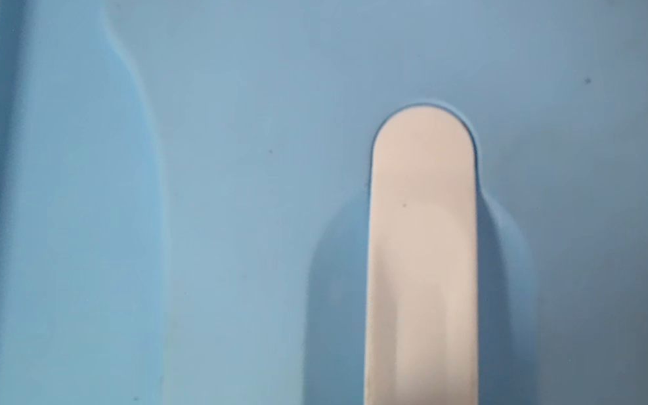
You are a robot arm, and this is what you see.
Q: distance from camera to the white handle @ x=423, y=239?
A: It's about 97 mm away.
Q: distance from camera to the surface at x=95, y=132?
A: It's about 118 mm away.
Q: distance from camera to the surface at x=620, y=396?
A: It's about 103 mm away.
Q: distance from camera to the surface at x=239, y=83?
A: It's about 113 mm away.
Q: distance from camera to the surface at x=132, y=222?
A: It's about 114 mm away.
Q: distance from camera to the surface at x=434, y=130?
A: It's about 96 mm away.
